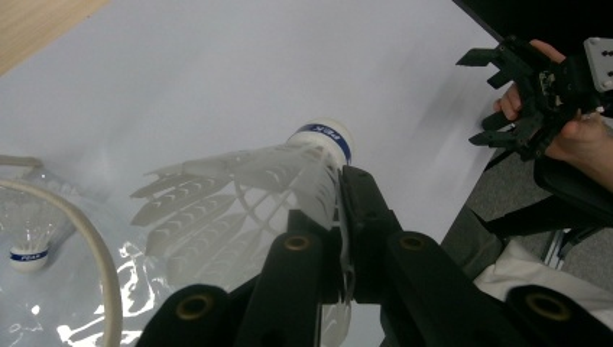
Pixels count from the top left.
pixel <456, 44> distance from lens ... 18.7 inches
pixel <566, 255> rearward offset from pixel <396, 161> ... 31.7 inches
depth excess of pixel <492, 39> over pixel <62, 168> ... 7.0 inches
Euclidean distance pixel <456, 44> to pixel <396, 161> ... 8.7 inches
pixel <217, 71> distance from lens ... 14.8 inches
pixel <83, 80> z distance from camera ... 13.2 inches
